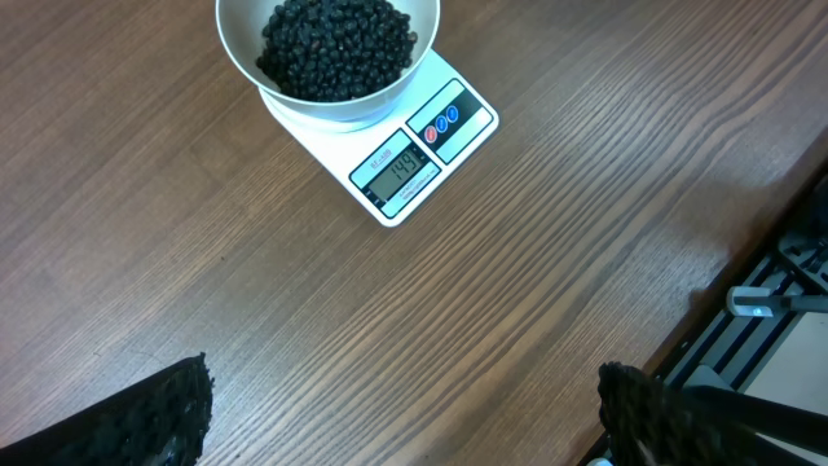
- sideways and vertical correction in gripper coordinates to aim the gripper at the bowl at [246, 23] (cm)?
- The gripper should go 14.0 centimeters to the left and 7.7 centimeters up.
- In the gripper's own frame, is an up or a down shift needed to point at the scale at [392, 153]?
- Move down.
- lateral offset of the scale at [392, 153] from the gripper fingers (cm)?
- 2.1 centimeters to the left, approximately.
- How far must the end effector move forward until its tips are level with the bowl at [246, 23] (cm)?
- Approx. 31.4 centimeters.
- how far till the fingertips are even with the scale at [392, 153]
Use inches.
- Approx. 11.9 inches.
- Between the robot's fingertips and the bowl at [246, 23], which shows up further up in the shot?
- In the shot, the bowl at [246, 23] appears further up.
